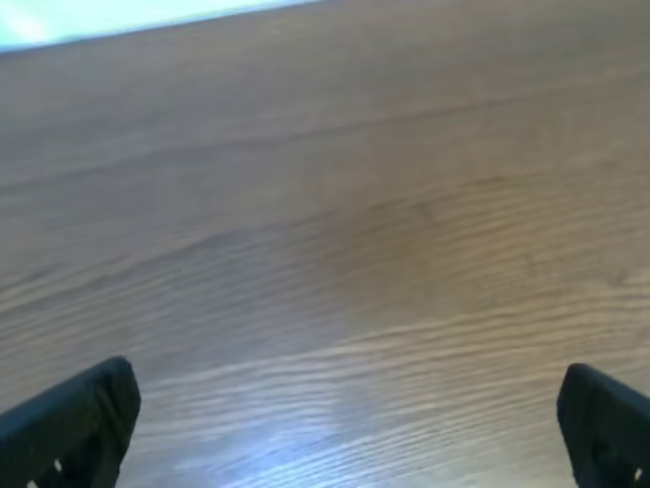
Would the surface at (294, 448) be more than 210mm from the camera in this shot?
yes

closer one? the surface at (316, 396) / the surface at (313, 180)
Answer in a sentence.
The surface at (316, 396) is nearer the lens.

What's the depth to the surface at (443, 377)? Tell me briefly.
Roughly 380mm.

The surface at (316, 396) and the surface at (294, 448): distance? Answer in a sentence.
My estimate is 44mm.

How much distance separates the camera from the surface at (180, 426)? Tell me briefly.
Looks like 372mm.

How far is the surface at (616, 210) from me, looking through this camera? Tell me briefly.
425mm or so.

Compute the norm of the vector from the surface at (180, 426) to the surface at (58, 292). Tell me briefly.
About 169mm.

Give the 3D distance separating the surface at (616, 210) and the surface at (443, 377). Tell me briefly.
Around 242mm, point to point.

